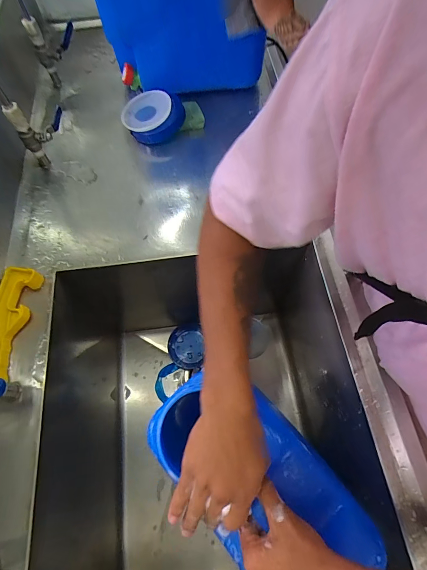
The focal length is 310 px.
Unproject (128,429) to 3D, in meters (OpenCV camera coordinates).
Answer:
(-0.221, 0.375, 0.814)

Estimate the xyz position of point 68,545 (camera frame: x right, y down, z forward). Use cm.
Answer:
(-32.1, 57.8, 69.4)

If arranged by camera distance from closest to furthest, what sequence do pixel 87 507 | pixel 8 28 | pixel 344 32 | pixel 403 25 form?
pixel 403 25
pixel 344 32
pixel 8 28
pixel 87 507

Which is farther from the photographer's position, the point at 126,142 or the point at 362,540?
the point at 126,142

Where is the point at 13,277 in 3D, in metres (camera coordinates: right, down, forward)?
(-0.333, -0.012, 0.521)

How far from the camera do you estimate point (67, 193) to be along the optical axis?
0.624 metres

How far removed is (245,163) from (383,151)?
116 mm

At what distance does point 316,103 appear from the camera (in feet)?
0.615

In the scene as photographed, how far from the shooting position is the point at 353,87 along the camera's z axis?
16.4 cm

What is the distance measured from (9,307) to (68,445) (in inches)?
17.47

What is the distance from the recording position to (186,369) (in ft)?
2.807

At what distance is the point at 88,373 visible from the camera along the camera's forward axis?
2.779 feet

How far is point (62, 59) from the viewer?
0.688m

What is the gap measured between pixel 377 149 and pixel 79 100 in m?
0.773

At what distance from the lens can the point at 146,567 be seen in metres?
0.702

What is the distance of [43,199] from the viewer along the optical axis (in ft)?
2.010

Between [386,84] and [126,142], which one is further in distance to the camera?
[126,142]

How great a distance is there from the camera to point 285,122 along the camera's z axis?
223 mm

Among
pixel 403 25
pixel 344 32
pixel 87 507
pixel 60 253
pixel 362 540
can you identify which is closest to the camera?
pixel 403 25

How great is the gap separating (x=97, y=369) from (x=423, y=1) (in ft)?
2.972

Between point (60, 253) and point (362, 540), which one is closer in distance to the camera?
point (362, 540)

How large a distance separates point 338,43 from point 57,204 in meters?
0.589

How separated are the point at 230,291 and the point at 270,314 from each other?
1.936 feet
